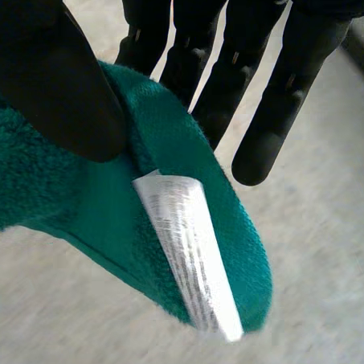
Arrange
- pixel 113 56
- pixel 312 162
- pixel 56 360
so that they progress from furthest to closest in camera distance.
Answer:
pixel 312 162 → pixel 113 56 → pixel 56 360

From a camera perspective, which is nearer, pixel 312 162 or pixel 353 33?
pixel 312 162

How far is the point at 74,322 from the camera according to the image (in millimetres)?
491

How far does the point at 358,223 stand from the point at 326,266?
20.2cm

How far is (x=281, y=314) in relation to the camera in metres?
0.691

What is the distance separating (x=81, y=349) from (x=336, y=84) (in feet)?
3.696

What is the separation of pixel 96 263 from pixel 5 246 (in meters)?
0.148

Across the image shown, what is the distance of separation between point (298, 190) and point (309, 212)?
0.063 metres

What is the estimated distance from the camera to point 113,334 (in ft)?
1.680

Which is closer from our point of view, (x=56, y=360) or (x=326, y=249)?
(x=56, y=360)

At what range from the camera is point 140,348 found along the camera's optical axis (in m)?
0.527

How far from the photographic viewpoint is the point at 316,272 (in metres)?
0.782

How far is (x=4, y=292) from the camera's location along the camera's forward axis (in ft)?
1.492

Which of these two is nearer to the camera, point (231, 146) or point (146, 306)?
point (146, 306)

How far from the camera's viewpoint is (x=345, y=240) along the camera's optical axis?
871mm

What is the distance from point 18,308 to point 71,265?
0.100m

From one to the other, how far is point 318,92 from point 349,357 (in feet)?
2.483

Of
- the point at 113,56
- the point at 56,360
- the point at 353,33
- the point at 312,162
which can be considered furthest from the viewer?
the point at 353,33

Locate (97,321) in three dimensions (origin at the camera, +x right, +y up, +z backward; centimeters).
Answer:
(-13.9, -22.6, -50.7)

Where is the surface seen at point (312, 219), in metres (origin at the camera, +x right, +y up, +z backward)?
(0.329, -0.096, -0.838)

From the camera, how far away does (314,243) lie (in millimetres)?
811

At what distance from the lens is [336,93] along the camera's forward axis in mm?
1112

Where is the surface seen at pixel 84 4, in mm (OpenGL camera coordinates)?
(-231, 421, -718)
